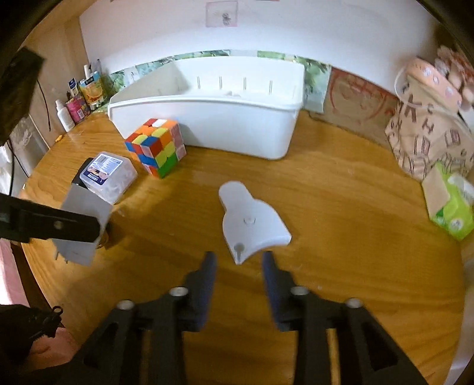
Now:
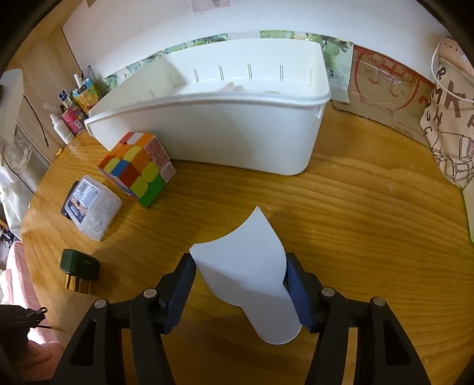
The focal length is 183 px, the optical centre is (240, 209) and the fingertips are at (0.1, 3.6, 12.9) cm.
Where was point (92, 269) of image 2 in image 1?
[108, 226]
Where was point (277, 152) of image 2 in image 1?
[264, 141]
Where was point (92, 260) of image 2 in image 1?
[108, 218]
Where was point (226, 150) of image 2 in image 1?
[225, 139]
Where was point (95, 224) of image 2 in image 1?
[111, 190]
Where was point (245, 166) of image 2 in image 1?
[238, 151]
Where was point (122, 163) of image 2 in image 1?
[151, 138]
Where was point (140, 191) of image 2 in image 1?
[161, 162]
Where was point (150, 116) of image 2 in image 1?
[166, 108]
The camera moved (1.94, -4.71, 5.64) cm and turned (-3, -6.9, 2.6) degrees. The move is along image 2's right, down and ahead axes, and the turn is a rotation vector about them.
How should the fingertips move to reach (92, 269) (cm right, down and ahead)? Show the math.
In image 1: (108, 226)
Lens distortion: too large to triangulate
Depth ≈ 13.7 cm
Right of the camera ≈ -15.4 cm
Down from the camera ≈ 6.3 cm
Offset = (right, down, depth) - fingertips = (-15.4, 6.3, 13.7) - (0.1, 3.6, 12.9) = (-15.5, 2.7, 0.8) cm
Is that point where the fingertips would close? no
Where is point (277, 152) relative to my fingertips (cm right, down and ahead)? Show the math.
In image 1: (264, 141)
Lens distortion: too large to triangulate
Depth ≈ 13.8 cm
Right of the camera ≈ 3.0 cm
Down from the camera ≈ -4.5 cm
Offset = (right, down, depth) - fingertips = (3.0, -4.5, 13.8) - (0.1, 3.6, 12.9) = (2.9, -8.1, 0.9) cm
Is that point where the fingertips would close? no
